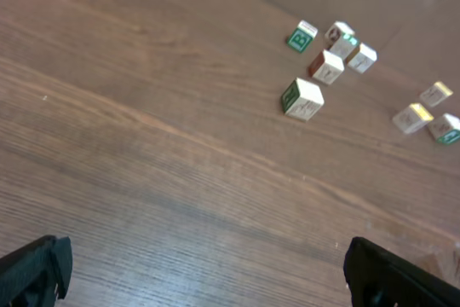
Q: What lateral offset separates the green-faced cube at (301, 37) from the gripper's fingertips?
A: About 154 mm right.
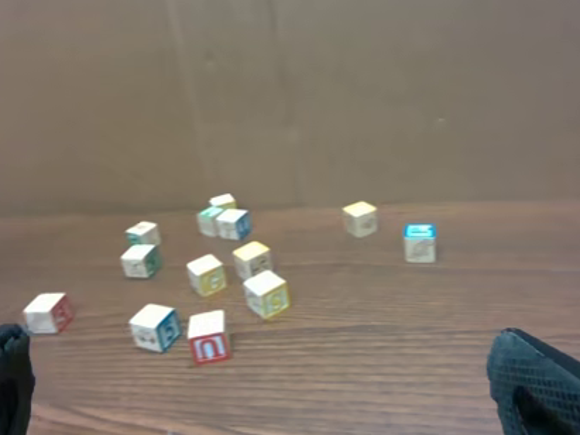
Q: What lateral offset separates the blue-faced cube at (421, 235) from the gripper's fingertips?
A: About 153 mm right.
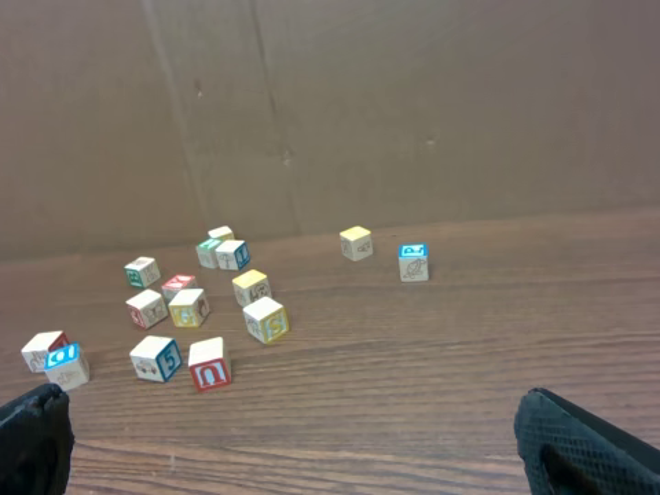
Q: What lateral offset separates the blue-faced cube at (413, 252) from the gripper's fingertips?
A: About 114 mm right.
